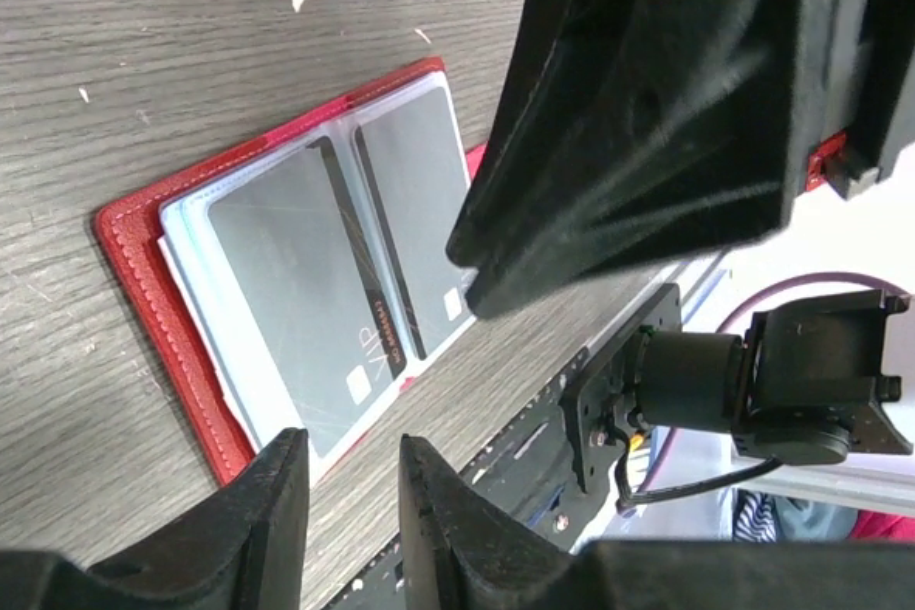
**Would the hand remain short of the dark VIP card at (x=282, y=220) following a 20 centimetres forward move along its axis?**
No

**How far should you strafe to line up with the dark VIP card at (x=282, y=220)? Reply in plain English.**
To be in line with the dark VIP card at (x=282, y=220), the fingertips should slide 2.0 centimetres left.

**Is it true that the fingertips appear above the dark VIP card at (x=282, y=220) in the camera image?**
No.

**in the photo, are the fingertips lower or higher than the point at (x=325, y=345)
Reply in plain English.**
The fingertips are lower in the photo.

